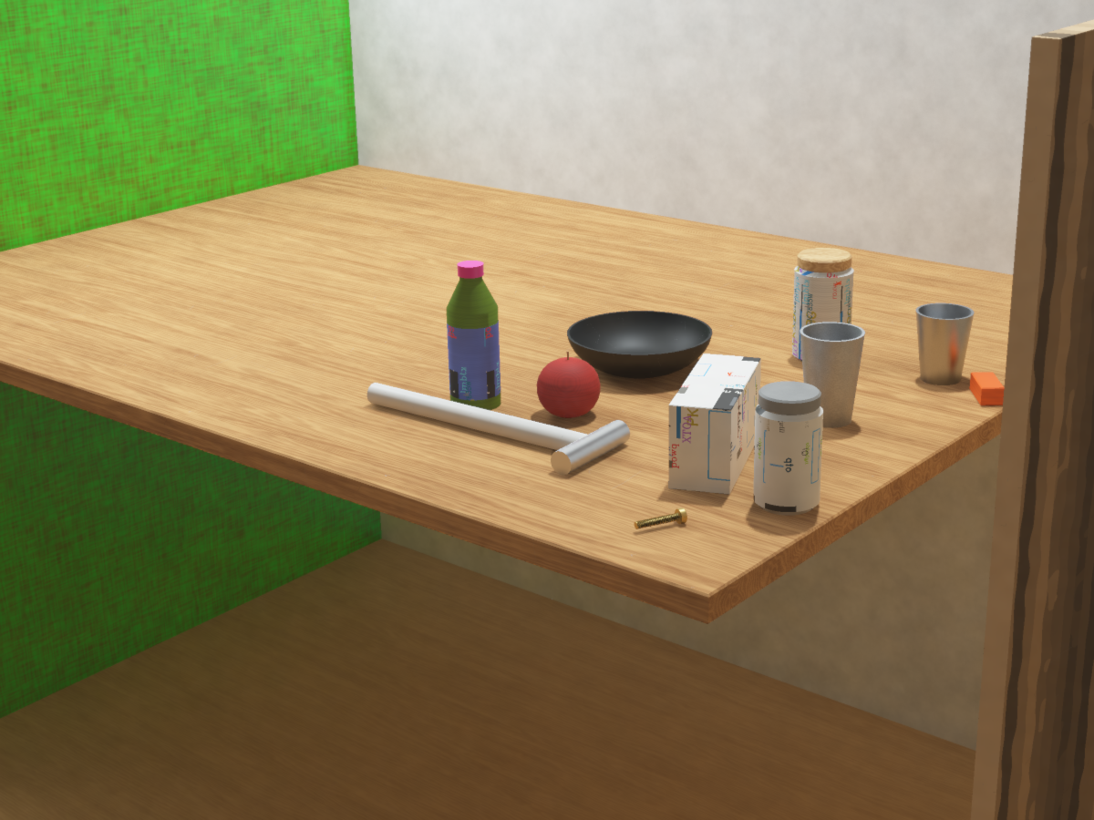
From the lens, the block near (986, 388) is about 1.92 meters away.
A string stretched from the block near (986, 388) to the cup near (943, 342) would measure 0.08 meters.
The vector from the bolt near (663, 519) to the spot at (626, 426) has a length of 0.22 meters.
